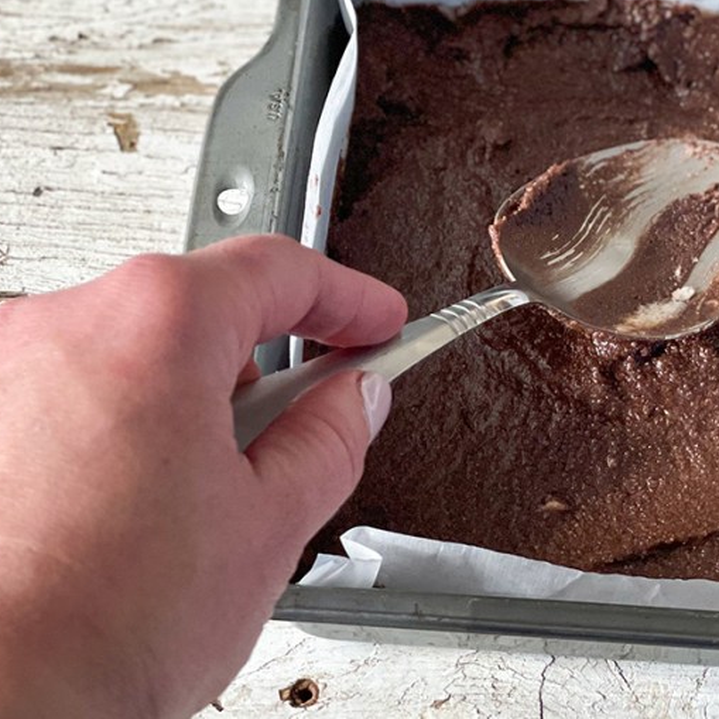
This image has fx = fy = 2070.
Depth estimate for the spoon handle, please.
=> 0.474 m
